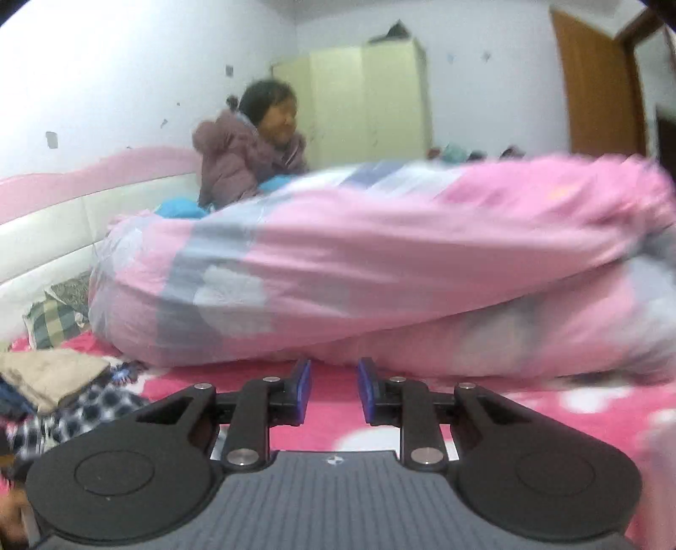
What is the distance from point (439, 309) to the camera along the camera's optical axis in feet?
1.296

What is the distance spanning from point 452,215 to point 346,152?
1.796 m

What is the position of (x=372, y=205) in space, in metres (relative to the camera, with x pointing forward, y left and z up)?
(0.357, -0.044, 0.098)

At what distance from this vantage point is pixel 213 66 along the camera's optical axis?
4.664ft

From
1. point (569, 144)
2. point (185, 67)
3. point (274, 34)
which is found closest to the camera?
point (185, 67)

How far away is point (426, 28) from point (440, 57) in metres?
0.273

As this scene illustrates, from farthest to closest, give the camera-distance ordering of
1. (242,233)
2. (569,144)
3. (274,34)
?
(274,34)
(569,144)
(242,233)

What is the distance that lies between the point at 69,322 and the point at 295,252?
2.765 feet

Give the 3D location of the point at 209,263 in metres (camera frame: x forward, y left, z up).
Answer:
(0.429, 0.181, 0.038)

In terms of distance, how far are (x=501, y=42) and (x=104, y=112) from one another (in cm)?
243.2

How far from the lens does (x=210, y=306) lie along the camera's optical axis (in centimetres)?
43.4

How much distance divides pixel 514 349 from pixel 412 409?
0.417m

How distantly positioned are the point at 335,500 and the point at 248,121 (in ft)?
3.246

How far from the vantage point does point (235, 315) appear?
17.00 inches

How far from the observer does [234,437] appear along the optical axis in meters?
0.064

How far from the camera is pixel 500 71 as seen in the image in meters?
1.576

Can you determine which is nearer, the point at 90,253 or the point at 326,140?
the point at 90,253

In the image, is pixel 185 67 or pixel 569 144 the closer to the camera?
pixel 185 67

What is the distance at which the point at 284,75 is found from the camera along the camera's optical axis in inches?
72.31

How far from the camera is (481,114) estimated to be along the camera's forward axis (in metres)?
1.765

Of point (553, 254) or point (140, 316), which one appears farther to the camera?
point (140, 316)

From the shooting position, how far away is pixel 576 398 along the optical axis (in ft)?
1.233

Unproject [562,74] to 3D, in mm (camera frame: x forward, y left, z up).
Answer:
(1341, -1547, 1469)
